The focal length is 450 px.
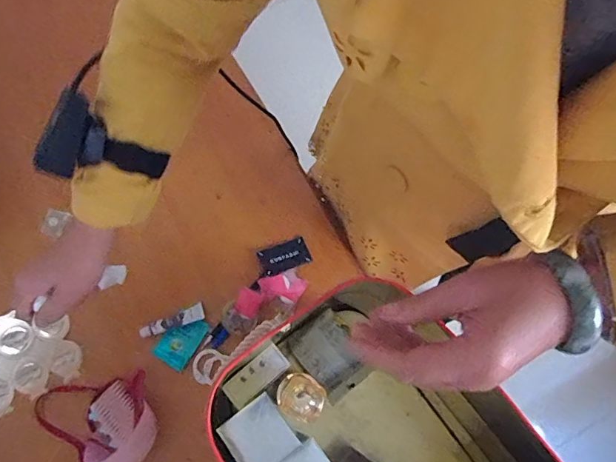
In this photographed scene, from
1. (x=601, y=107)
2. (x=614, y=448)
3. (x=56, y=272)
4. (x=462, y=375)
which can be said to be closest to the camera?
(x=601, y=107)

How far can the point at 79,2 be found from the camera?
1073 mm

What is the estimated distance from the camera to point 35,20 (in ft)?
3.212

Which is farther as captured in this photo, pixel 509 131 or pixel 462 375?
pixel 462 375

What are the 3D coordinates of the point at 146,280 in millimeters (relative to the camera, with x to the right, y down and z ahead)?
(-223, 69, 597)

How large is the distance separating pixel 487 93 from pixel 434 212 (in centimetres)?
24.2

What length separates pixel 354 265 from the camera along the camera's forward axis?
0.630 meters

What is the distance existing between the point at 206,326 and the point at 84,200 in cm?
26.5

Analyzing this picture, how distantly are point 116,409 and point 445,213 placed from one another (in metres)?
0.432

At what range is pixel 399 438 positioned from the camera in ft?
1.814

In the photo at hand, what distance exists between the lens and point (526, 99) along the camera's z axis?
191 mm

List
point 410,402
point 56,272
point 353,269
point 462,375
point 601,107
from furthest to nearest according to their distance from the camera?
point 353,269
point 410,402
point 56,272
point 462,375
point 601,107

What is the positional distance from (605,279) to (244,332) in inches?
16.11

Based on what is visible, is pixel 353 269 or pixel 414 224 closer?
pixel 414 224

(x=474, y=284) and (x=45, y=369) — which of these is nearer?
(x=474, y=284)

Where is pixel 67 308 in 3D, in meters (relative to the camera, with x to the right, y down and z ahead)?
(-0.238, 0.077, 0.423)

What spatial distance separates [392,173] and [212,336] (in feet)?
1.030

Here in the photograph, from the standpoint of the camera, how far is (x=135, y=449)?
481 millimetres

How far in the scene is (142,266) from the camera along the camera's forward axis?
1.966 ft

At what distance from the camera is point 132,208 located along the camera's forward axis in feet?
1.302

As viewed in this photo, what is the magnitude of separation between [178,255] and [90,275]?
8.20 inches

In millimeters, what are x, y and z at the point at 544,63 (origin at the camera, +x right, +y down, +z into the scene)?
(91, -65, 183)

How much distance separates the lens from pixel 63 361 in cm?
45.5
